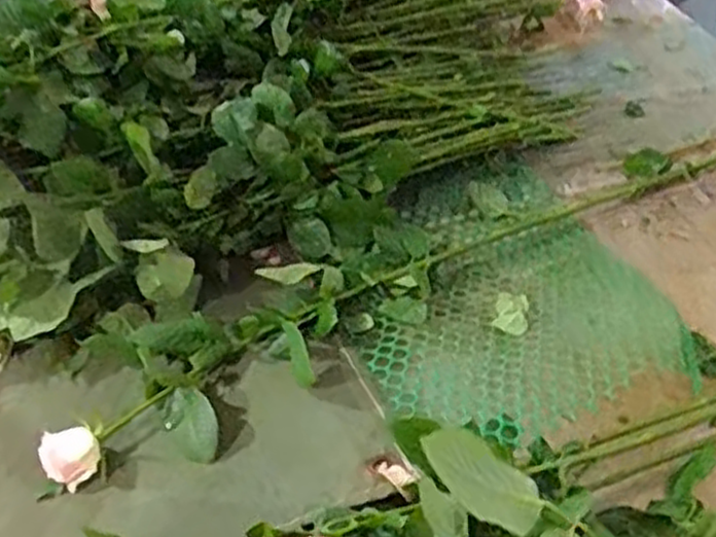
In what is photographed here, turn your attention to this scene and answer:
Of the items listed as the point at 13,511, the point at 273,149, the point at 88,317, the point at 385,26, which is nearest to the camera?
the point at 13,511

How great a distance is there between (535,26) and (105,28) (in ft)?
1.98

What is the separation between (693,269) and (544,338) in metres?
0.22

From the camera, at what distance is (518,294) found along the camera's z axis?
2.542 ft

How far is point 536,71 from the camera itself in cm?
102.4

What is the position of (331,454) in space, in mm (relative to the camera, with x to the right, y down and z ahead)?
(-20, 142, 618)

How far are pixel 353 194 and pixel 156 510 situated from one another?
365mm

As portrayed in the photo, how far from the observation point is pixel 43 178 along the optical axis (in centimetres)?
72.4

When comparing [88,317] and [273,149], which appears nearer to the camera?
[88,317]

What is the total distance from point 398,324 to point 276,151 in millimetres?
210

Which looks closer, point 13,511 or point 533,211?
point 13,511

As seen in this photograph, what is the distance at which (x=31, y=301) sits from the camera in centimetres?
72.0

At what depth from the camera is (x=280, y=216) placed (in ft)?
2.63

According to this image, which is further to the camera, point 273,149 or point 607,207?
point 607,207

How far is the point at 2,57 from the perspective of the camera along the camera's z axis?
2.384 ft

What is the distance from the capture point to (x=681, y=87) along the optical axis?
3.378ft

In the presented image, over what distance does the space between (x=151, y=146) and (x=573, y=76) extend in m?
0.56

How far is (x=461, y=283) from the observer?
31.28 inches

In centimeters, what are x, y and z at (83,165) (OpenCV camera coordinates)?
(-24.9, -9.4, 74.4)

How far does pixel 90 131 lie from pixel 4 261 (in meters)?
0.14

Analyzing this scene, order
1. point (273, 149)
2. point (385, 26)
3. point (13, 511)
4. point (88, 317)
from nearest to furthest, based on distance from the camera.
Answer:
point (13, 511), point (88, 317), point (273, 149), point (385, 26)

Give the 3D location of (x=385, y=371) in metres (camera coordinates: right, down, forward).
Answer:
(0.024, 0.090, 0.700)

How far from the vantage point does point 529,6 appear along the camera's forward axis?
112.3cm
